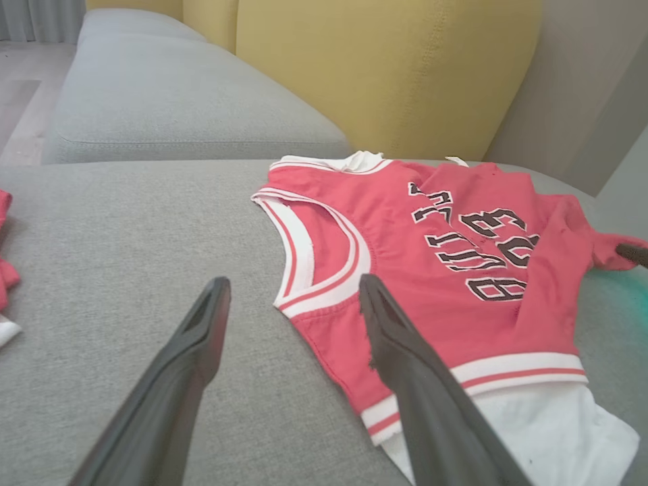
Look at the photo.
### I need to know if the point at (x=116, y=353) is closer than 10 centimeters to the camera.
no

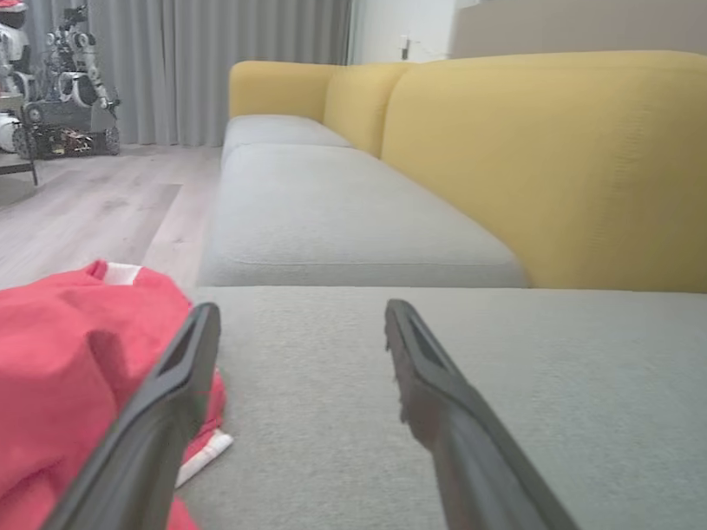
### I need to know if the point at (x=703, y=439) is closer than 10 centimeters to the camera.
no

